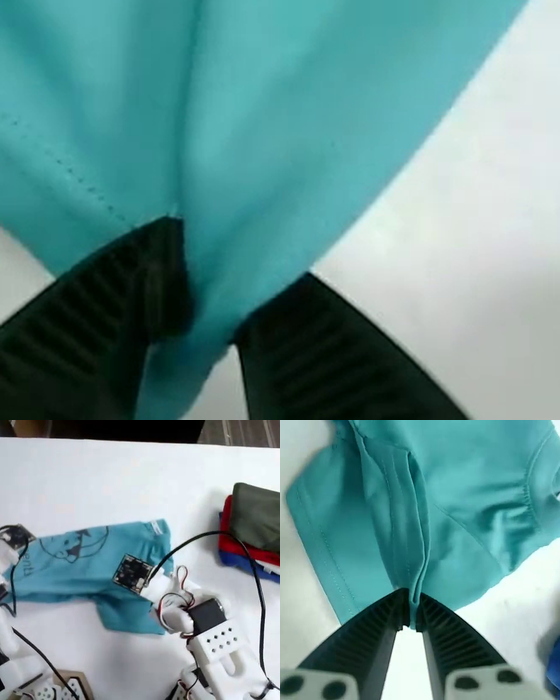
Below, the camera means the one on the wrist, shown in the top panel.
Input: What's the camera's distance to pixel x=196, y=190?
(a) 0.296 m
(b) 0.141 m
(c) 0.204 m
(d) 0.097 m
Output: (b) 0.141 m
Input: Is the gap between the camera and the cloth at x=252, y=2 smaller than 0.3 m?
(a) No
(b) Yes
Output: (b) Yes
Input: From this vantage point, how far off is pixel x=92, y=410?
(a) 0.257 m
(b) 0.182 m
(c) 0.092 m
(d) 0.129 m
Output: (c) 0.092 m
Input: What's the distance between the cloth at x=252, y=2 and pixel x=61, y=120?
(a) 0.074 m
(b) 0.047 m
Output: (b) 0.047 m
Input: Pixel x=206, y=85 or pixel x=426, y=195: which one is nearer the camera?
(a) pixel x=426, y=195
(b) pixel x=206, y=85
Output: (b) pixel x=206, y=85
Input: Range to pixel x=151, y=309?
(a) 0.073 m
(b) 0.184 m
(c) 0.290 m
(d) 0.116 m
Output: (d) 0.116 m
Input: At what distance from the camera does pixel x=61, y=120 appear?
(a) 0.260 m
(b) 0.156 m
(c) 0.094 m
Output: (b) 0.156 m
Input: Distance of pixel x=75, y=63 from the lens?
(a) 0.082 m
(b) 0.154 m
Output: (b) 0.154 m
